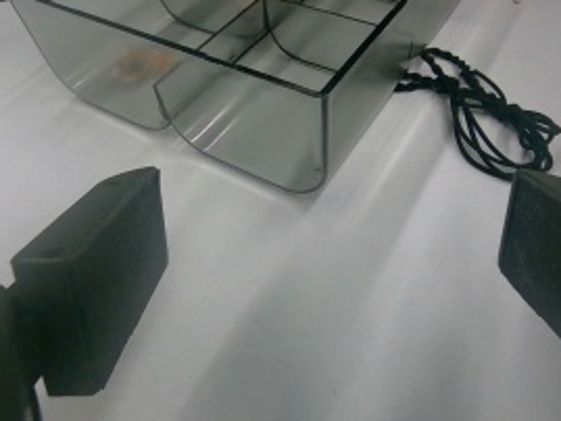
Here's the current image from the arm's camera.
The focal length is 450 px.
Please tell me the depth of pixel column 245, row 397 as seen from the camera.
Looks like 10.9 cm.
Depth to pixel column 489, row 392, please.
It's roughly 10.4 cm from the lens.
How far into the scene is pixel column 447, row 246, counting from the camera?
Roughly 12.9 cm.
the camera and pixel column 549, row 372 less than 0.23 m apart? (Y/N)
Y
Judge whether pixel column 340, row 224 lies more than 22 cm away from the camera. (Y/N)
N
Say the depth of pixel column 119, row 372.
The depth is 11.6 cm.
